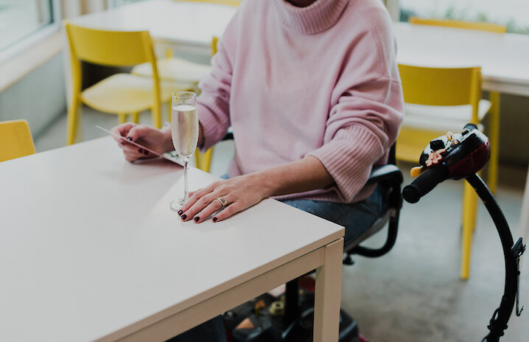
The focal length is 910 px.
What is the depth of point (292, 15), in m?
2.259
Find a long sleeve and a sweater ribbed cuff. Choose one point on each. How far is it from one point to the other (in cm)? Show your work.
Long sleeve: pixel (363, 111), depth ≈ 216.4 cm
Sweater ribbed cuff: pixel (350, 159), depth ≈ 214.3 cm
Offset across the image ≈ 12.0 cm
Depth offset = 216.4 − 214.3 = 2.1 cm
Total distance = √(offset across the image² + depth offset²) = √(12.0² + 2.1²) = 12.2 cm
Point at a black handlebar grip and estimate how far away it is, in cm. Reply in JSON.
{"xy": [424, 183], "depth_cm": 175.7}
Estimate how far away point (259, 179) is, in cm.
200.5
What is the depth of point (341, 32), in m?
2.234
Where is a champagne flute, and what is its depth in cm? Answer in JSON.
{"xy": [183, 134], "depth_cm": 189.3}
